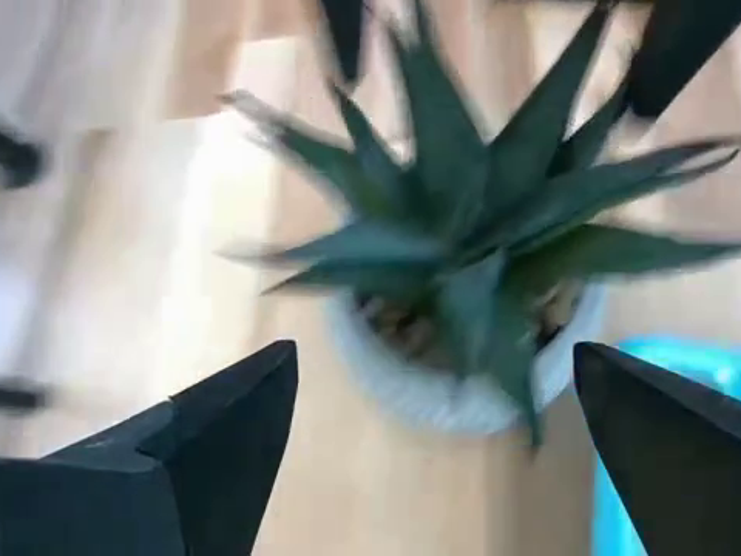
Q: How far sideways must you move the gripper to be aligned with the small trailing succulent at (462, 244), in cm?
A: right: 1.0 centimetres
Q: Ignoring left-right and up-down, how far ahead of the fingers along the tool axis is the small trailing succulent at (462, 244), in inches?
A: 1.5 inches
